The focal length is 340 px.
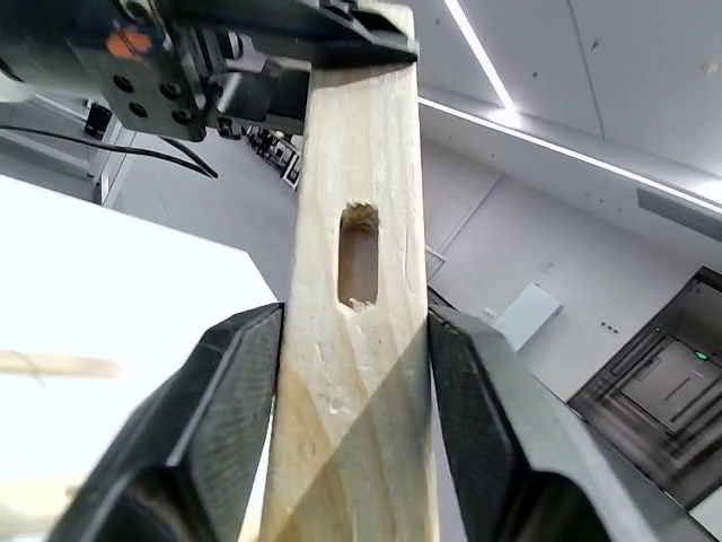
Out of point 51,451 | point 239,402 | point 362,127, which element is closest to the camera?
point 239,402

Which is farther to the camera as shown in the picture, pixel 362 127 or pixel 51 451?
pixel 51 451

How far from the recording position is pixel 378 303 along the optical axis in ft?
0.30

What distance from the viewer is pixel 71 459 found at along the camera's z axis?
0.956 ft

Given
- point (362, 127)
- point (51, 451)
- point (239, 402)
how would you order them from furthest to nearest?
1. point (51, 451)
2. point (362, 127)
3. point (239, 402)

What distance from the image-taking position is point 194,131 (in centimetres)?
14.4

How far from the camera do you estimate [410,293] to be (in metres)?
0.09

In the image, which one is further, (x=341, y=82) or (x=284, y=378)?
(x=341, y=82)

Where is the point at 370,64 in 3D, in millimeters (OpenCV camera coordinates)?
(4, -81, 123)

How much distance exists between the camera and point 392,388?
0.09 meters

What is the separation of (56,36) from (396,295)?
15.1cm

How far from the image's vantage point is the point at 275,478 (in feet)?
0.26

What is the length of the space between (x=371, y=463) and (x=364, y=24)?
0.15 meters

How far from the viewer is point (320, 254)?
3.86 inches

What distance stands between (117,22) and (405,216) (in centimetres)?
11.5

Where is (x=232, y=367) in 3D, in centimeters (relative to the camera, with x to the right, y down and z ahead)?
(-2.4, 1.5, 6.5)

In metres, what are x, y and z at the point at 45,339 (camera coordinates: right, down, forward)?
(-0.343, 0.054, 0.372)

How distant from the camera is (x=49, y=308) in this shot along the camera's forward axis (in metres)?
0.41

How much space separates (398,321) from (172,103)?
4.79 inches

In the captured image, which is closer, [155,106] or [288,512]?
[288,512]

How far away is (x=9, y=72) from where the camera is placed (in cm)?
13.0

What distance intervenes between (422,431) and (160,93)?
0.15m
